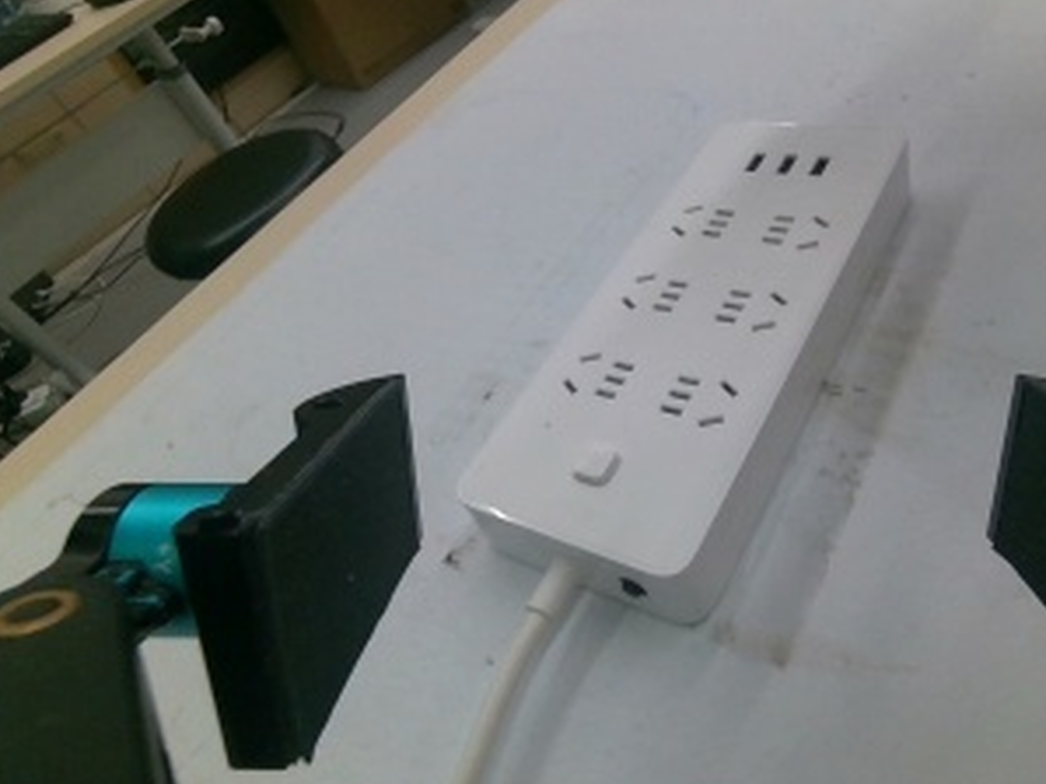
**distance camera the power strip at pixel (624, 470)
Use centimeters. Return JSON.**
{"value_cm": 23.1}

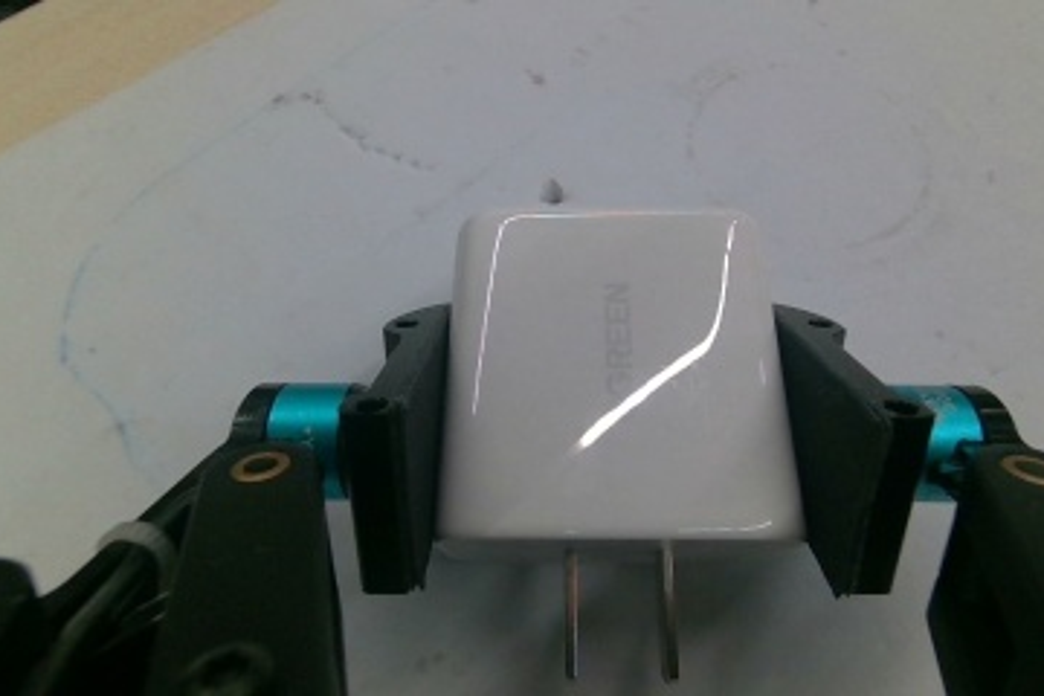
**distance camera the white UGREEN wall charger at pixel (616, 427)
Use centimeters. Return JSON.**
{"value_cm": 7.5}

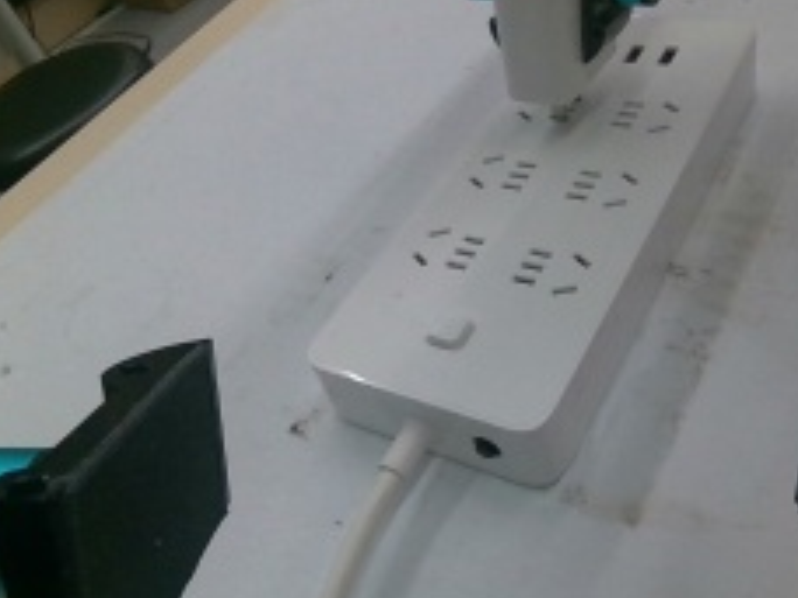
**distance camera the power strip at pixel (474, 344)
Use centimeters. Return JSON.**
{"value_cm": 23.2}

